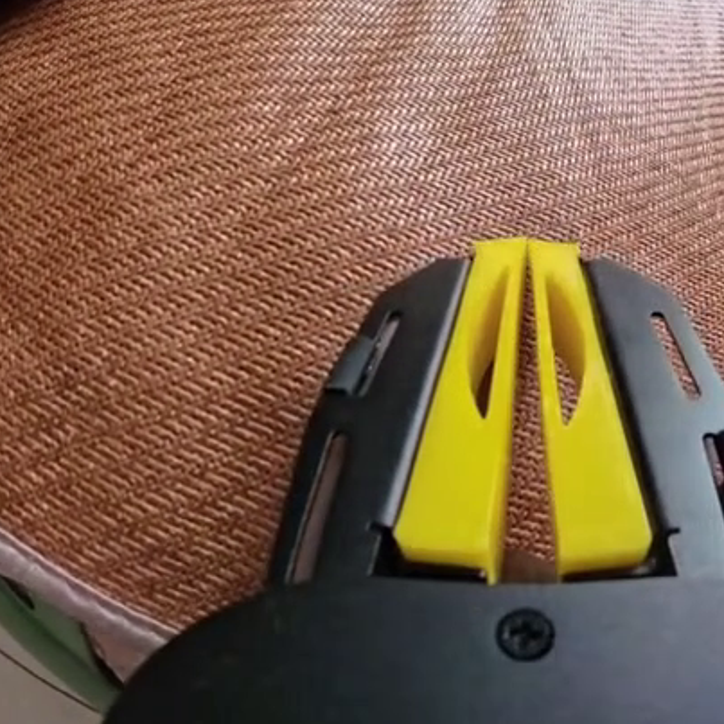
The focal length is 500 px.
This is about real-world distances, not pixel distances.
1. Distance from pixel (270,20) to pixel (582,141)? Reply in plain English.
Pixel (582,141) and pixel (270,20) are 500 mm apart.
2. Who is nearer to the camera, pixel (313,263) or pixel (376,76)? Reply in plain English.
Of pixel (313,263) and pixel (376,76), the lower depth value goes to pixel (313,263).
3. camera to pixel (636,238) distance pls
Reply in plain English.
Pixel (636,238) appears at a camera distance of 614 mm.
4. Pixel (270,20) closer than 1100 mm to the lens?
yes
